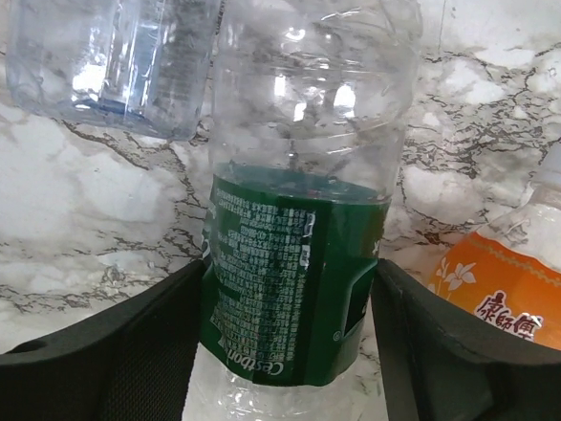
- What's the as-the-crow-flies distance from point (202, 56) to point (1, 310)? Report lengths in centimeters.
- It comes to 13.0cm.
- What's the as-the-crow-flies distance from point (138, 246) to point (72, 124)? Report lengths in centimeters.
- It comes to 5.3cm.
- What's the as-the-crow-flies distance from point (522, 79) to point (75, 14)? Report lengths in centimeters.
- It comes to 17.9cm.
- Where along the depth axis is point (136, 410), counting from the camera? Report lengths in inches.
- It's about 3.4in away.
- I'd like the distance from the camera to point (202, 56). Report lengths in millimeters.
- 162mm or so.
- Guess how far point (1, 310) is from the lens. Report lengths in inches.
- Somewhere near 6.8in.
